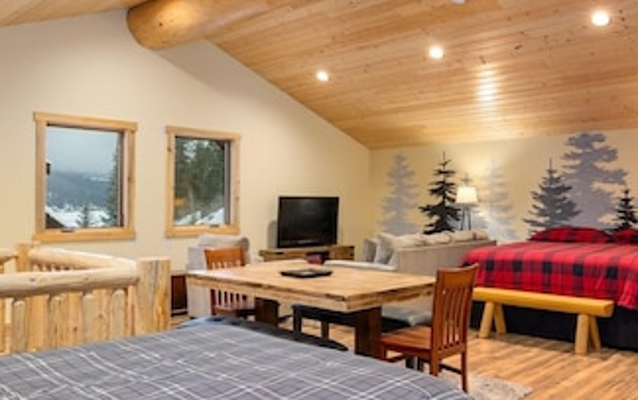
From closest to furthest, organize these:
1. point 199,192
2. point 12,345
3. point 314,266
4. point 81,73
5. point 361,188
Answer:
point 12,345 → point 314,266 → point 81,73 → point 199,192 → point 361,188

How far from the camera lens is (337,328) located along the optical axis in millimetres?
6148

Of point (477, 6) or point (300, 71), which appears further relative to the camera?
point (300, 71)

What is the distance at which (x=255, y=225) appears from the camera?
805cm

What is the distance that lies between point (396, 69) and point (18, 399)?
5657mm

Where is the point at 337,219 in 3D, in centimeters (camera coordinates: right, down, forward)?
(27, 27, 877)

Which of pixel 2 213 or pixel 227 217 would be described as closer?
pixel 2 213

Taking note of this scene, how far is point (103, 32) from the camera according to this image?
6.66m

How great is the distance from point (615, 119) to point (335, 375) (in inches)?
233

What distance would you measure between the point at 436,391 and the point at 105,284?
5.86ft

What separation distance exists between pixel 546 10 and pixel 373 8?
5.12 ft

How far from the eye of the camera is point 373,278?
3781mm

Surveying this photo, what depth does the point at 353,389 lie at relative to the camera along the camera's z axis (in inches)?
71.4

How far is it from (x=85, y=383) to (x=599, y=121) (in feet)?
20.9

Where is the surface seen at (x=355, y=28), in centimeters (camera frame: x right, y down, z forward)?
(37, -169, 634)

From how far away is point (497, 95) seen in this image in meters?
6.89

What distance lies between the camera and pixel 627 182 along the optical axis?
6.96 m

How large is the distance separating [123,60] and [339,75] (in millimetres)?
2333

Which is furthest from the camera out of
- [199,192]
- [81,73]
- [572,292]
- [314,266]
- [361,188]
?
[361,188]

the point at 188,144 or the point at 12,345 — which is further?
the point at 188,144

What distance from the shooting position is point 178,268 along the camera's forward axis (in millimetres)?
7215

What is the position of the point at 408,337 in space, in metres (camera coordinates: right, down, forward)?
(0.53, 0.81, 3.69)

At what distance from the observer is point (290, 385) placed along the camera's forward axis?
1872mm
